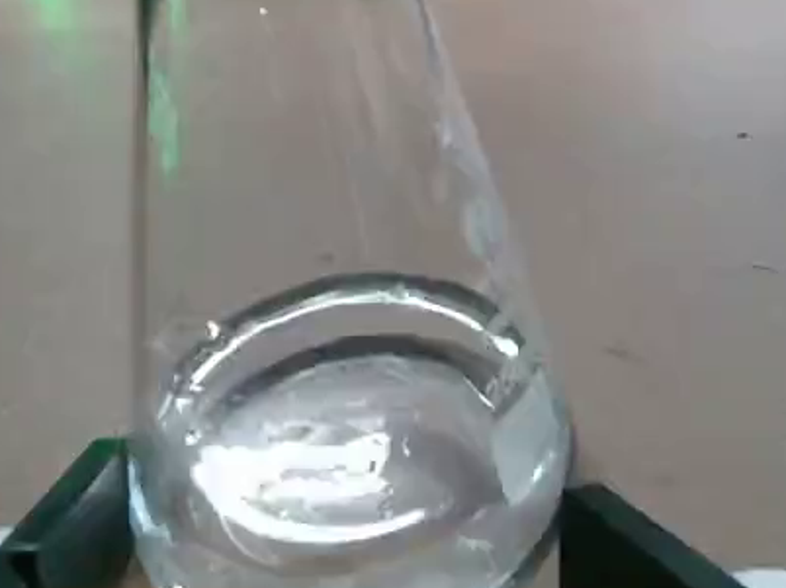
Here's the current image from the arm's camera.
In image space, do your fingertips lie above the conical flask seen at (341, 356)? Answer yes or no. No
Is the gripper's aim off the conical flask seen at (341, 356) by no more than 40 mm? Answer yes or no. Yes
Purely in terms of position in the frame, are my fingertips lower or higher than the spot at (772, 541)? Higher
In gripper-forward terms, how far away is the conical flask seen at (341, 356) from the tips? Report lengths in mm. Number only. 14
